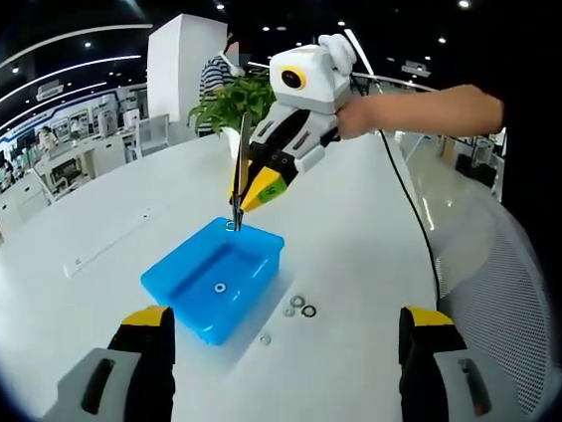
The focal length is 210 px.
Input: How far is the tweezers located at x=241, y=164 from me, looking through this camera? Round it.
Output: ~20 centimetres.
Input: depth from camera for the container located at x=187, y=275
Round it.
Output: ~27 centimetres.
Input: Determine whether the washers located at x=306, y=310 or the spot at x=269, y=347 is closer to the camera.
Output: The spot at x=269, y=347.
Input: Taking depth into account, what's the distance between the tweezers located at x=241, y=164 and the washers located at x=306, y=310? Round it.
Output: ~19 centimetres.
Input: Would you say the spot at x=297, y=148 is behind the spot at x=348, y=158, depth-wise, from the camera's view? Return a boolean.
Output: False
Input: Between the spot at x=237, y=198 and the spot at x=217, y=206, which is nearer the lens?
Output: The spot at x=237, y=198.
Input: does the spot at x=307, y=190 sit further than 20 centimetres away from the lens
Return a boolean.
Output: True
Input: Along the viewing direction, how far away is the spot at x=145, y=211? Round it.
Output: ~43 centimetres.
